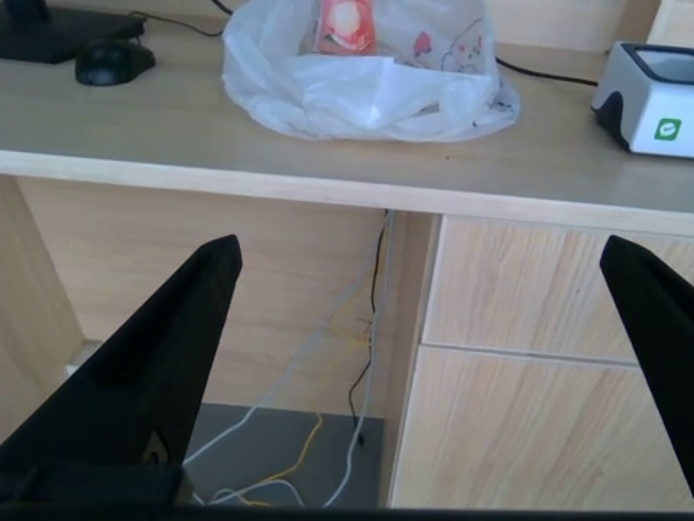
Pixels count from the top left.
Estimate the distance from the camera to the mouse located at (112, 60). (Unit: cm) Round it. 43
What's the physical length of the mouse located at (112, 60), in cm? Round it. 7
